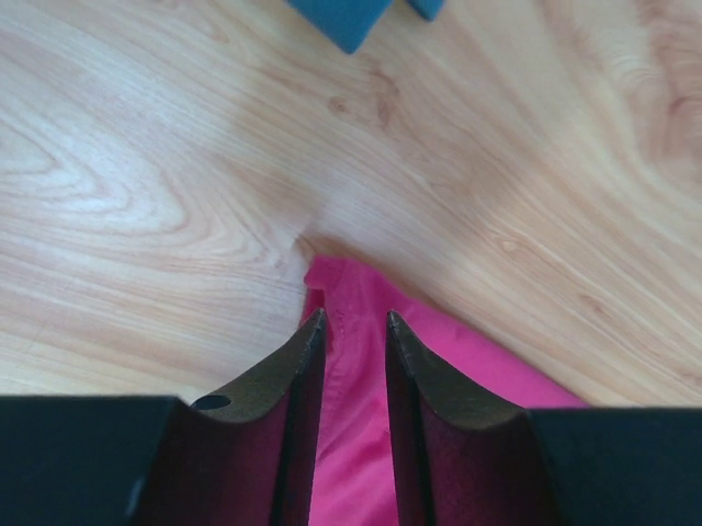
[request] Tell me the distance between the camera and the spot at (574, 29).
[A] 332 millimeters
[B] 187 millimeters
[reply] B
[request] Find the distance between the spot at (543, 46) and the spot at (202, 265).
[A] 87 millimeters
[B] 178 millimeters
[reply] B
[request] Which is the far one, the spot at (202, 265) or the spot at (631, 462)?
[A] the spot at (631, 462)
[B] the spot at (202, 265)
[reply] B
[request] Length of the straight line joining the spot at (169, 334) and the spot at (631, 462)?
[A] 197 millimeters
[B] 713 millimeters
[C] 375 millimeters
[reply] A
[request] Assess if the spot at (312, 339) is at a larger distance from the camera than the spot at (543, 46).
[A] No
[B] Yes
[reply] A
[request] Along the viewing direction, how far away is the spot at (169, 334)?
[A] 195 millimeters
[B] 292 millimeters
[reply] A
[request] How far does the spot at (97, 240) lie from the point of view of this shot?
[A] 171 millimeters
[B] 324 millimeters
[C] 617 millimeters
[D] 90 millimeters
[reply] A
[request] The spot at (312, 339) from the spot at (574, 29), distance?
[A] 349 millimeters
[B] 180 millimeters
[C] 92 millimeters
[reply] B
